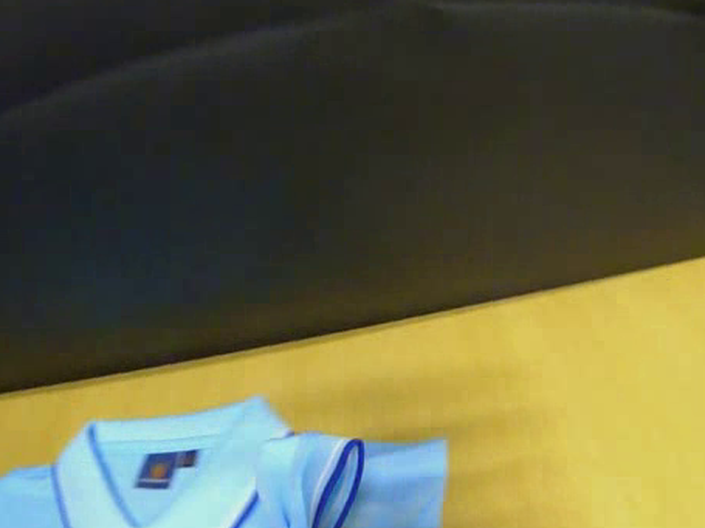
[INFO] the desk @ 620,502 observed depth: 0.18 m
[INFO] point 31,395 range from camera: 0.33 m
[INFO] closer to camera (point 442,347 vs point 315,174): Point 315,174
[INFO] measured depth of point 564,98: 0.23 m
